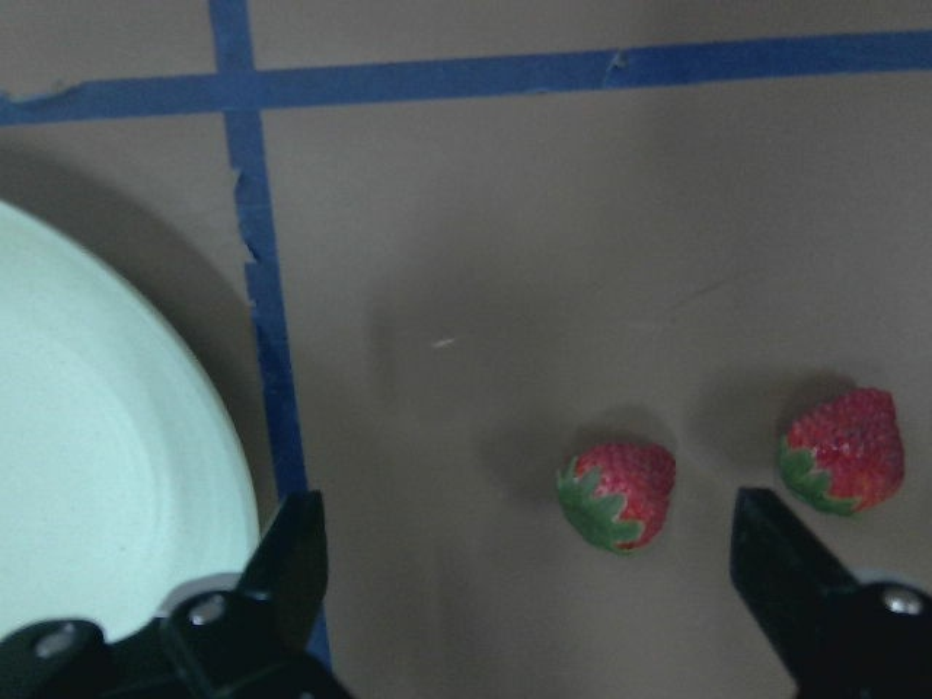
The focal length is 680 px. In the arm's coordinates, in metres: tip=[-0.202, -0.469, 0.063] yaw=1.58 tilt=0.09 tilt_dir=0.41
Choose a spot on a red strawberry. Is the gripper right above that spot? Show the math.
Red strawberry: at (613, 488)
Where the gripper would land: (512, 424)
Error right in the image: about 0.027 m
Error up in the image: about -0.010 m
Image right, in the arm's axes = (cos(yaw), sin(yaw)) = (cos(1.58), sin(1.58)) = (-0.009, 1.000)
Image up, in the arm's axes = (-sin(yaw), cos(yaw)) = (-1.000, -0.009)
Move = error right * image right + error up * image up = 0.027 * (-0.009, 1.000) + (-0.010) * (-1.000, -0.009) = (0.010, 0.027) m
Target = tip + move = (-0.202, -0.469) + (0.010, 0.027) = (-0.192, -0.442) m
Length of the move = sqrt(0.010^2 + 0.027^2) = 0.029 m
Lined up (within 0.02 m)? 0.029 >= 0.02, so no
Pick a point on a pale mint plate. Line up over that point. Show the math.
Pale mint plate: at (127, 501)
Where the gripper would land: (512, 424)
Error right in the image: about -0.117 m
Error up in the image: about -0.020 m
Image right, in the arm's axes = (cos(yaw), sin(yaw)) = (cos(1.58), sin(1.58)) = (-0.009, 1.000)
Image up, in the arm's axes = (-sin(yaw), cos(yaw)) = (-1.000, -0.009)
Move = error right * image right + error up * image up = -0.117 * (-0.009, 1.000) + (-0.020) * (-1.000, -0.009) = (0.021, -0.117) m
Target = tip + move = (-0.202, -0.469) + (0.021, -0.117) = (-0.181, -0.586) m
Length of the move = sqrt(0.021^2 + (-0.117)^2) = 0.119 m
Lined up before moving (within 0.02 m)? 0.119 >= 0.02, so no
